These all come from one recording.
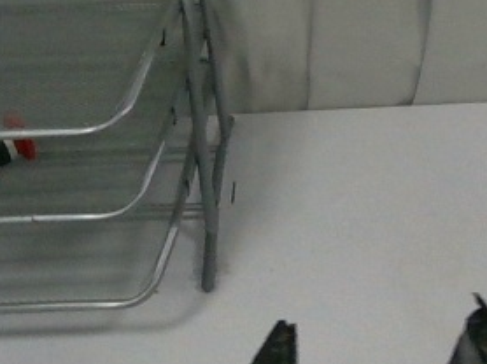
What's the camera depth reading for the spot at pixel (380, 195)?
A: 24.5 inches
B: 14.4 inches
A
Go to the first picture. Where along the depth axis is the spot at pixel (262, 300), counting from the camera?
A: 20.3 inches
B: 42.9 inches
A
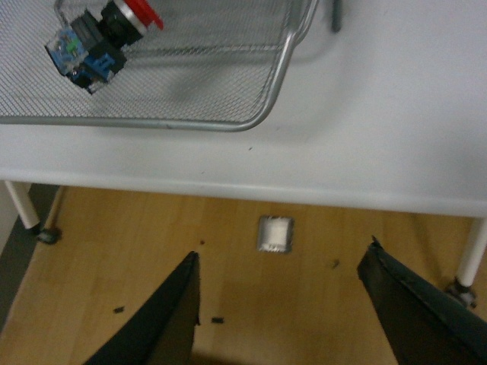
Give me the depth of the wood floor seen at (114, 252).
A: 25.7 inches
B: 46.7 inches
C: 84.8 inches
B
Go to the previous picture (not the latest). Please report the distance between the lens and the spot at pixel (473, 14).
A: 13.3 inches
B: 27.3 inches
B
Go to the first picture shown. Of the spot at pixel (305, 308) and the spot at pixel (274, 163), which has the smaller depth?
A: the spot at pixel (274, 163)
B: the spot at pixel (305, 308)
B
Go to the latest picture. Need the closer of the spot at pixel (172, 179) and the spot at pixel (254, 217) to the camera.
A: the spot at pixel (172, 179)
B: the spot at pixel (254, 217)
A
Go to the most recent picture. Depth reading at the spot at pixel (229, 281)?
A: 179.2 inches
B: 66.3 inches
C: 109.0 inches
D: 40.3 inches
D
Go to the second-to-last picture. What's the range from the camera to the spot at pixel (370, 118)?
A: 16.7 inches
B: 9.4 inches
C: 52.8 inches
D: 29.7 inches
D
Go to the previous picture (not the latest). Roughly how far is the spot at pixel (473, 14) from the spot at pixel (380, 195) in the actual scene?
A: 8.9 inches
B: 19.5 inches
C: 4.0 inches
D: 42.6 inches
A
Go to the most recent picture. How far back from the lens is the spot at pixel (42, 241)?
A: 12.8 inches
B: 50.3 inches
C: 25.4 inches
B
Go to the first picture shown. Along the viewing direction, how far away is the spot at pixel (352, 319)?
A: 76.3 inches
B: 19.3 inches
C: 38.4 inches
B
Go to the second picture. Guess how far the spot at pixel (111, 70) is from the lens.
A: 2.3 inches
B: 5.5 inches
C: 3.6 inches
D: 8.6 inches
D
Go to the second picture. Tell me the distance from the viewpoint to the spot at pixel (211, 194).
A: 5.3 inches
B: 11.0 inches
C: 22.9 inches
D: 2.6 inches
B
